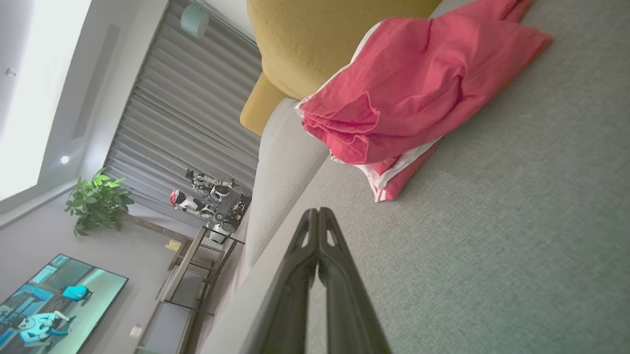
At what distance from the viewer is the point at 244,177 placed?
3.970 m

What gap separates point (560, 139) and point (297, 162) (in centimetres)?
62.4

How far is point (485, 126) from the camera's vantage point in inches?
7.10

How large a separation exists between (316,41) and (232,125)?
3.473 meters

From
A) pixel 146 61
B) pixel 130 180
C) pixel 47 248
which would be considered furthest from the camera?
pixel 130 180

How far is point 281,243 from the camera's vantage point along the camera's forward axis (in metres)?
0.432

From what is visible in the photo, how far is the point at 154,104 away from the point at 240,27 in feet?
5.491

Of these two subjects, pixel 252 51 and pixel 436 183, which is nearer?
pixel 436 183

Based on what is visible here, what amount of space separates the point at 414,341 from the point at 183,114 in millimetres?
4069

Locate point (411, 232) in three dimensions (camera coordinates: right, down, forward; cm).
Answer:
(7.7, 2.9, 19.4)

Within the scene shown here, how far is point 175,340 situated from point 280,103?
2.458 metres

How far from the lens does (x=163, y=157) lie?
11.977 ft

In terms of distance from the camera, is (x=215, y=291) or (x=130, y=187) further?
(x=130, y=187)

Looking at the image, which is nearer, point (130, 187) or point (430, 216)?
point (430, 216)

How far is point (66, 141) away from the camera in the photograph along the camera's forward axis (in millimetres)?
2938

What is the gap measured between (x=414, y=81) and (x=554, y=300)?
0.191 meters

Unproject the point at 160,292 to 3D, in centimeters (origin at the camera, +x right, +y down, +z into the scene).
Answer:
(-171.0, 105.8, 263.7)

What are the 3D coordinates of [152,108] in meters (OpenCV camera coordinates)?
(-2.303, -1.241, 3.378)

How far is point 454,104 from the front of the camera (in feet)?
0.576

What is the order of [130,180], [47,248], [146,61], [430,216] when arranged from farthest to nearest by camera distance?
[130,180] → [146,61] → [47,248] → [430,216]

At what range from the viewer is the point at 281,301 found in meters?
0.062

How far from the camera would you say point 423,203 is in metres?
0.197

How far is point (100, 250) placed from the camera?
2755 millimetres
